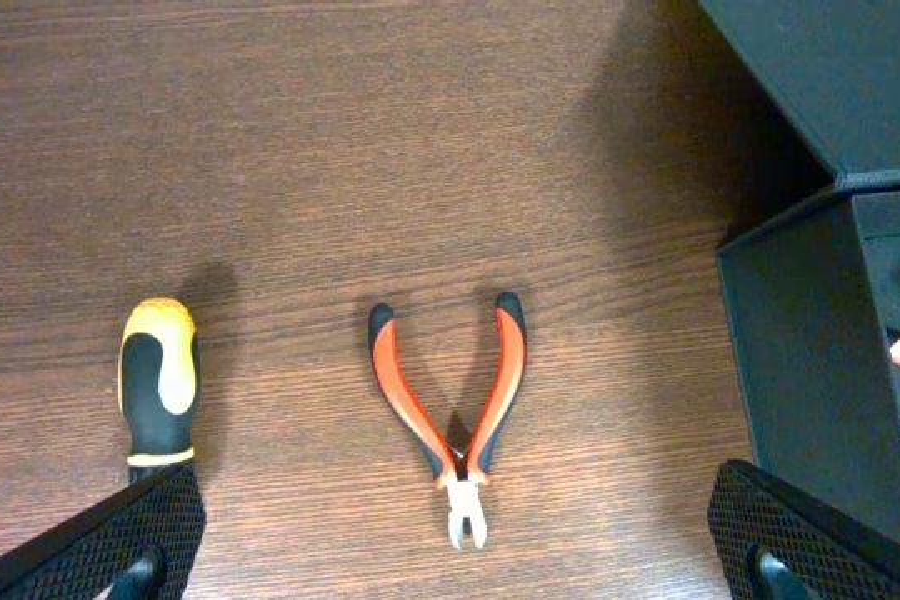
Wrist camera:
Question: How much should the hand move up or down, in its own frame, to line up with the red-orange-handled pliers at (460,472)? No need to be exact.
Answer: Down 4 inches

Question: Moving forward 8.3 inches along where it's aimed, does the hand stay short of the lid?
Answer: No

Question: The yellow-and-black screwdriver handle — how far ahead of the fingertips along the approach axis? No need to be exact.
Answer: 4 inches

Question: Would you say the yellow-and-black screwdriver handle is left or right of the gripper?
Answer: Left

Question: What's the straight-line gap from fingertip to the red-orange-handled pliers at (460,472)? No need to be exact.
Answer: 6 inches

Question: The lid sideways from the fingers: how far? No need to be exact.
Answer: Right 6 inches

